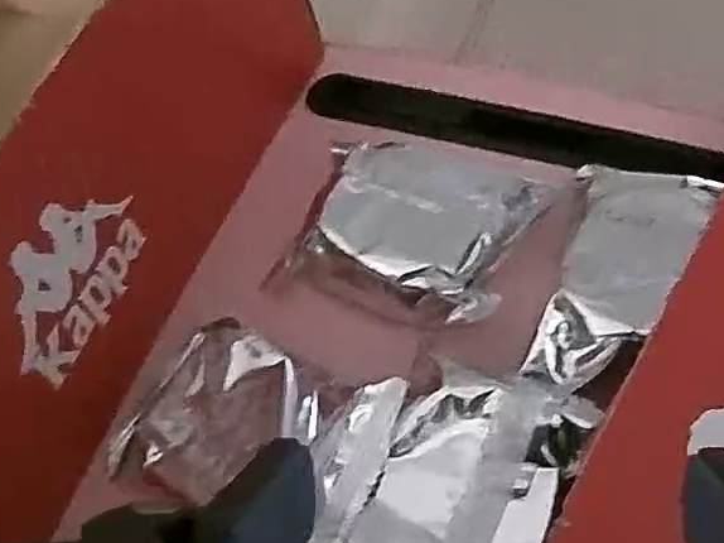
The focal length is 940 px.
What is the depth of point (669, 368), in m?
0.26
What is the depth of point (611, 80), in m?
0.75
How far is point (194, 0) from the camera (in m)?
0.30
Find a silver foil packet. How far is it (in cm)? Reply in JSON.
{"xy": [636, 239], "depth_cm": 30.3}
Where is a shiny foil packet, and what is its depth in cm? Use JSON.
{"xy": [411, 222], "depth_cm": 31.4}
